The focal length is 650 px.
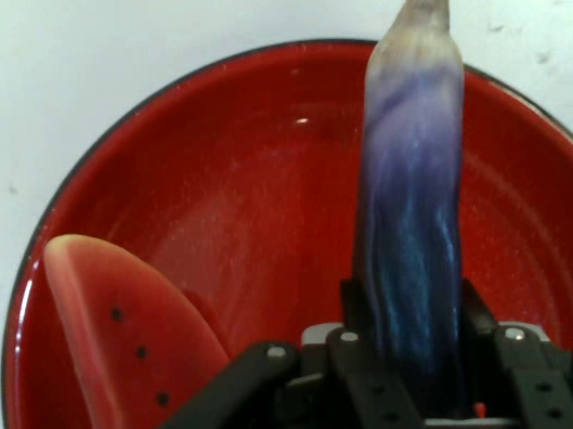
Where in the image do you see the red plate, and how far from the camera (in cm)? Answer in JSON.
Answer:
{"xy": [212, 192], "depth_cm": 28.6}

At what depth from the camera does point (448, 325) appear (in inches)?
6.16

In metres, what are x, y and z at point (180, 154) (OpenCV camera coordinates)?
(-0.046, -0.026, 0.283)

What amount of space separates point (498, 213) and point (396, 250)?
0.422 feet

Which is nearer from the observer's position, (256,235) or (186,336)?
(186,336)

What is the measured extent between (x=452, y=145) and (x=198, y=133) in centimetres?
14.6

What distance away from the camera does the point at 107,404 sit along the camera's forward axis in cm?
19.8

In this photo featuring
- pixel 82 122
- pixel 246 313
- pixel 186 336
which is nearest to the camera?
pixel 186 336

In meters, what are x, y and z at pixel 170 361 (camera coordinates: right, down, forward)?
(-0.039, 0.050, 0.224)

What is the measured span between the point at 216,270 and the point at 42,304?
0.069 meters

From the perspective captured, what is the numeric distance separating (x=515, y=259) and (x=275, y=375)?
0.563 ft

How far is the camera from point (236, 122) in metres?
0.284

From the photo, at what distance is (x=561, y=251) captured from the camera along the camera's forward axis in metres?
0.259

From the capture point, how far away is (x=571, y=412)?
0.102m

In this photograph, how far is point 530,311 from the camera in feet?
0.865

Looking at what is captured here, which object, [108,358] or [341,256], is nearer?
[108,358]

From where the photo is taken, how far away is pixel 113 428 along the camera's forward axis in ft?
0.644

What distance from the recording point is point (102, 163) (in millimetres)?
263

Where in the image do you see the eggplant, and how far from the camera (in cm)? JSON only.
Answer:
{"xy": [412, 236], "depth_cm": 15.8}
